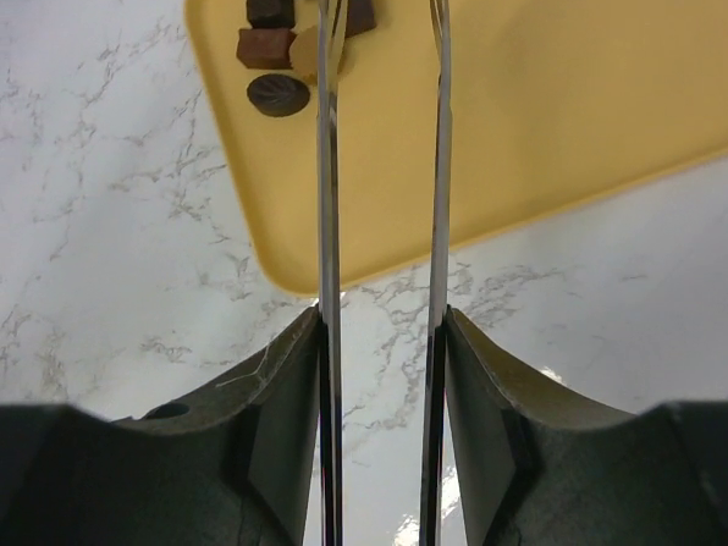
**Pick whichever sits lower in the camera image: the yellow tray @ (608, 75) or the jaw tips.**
the jaw tips

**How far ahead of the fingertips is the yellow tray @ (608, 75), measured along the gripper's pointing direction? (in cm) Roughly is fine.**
15

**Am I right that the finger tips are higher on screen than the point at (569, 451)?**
yes

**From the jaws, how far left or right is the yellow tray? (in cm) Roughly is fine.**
right by 12

